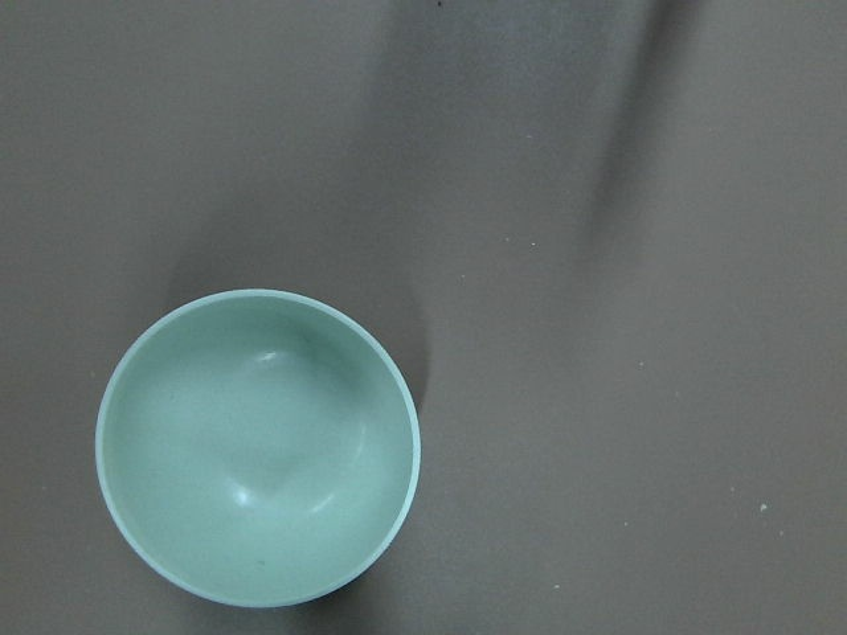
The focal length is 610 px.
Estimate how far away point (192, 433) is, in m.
0.292
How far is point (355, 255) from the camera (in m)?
0.304
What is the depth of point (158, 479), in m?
0.277
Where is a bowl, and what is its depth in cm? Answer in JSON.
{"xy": [257, 442], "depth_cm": 30.1}
